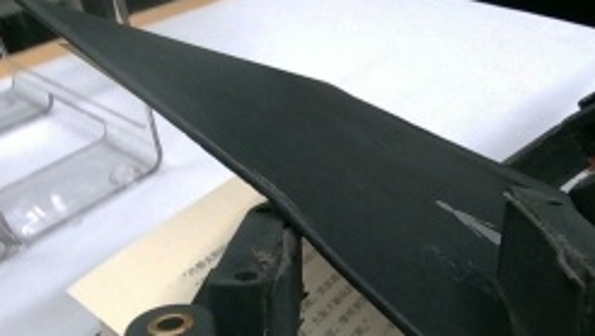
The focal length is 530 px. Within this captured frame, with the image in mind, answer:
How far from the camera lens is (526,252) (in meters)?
0.081

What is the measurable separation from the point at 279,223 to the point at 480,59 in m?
0.333

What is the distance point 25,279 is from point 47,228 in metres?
0.029

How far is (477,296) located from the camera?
0.091 m

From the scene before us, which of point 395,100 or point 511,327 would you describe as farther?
point 395,100

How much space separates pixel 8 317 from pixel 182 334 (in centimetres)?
17.4

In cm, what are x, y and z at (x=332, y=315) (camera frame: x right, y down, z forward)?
(1.1, 4.6, 16.1)

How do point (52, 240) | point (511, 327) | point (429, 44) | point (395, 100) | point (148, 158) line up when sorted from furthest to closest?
point (429, 44)
point (395, 100)
point (148, 158)
point (52, 240)
point (511, 327)

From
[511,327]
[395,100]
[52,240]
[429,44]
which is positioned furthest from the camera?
[429,44]

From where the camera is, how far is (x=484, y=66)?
1.210 ft

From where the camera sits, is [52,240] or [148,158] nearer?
[52,240]

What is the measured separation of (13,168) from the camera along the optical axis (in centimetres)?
28.7

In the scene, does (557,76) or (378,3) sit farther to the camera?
(378,3)

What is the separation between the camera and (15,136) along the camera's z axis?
312mm

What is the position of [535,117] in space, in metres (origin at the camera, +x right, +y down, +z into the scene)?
(0.145, -0.031, 0.309)

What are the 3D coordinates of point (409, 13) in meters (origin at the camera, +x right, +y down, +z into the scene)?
(0.099, -0.135, 0.460)

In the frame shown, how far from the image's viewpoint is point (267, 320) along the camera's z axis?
7.2 cm

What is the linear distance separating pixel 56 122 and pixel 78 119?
12mm

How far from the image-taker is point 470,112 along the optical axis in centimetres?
31.9

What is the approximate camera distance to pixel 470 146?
289 millimetres

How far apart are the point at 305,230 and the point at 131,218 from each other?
180mm

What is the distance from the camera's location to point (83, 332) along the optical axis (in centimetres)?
19.9

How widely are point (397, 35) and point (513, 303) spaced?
0.362 metres
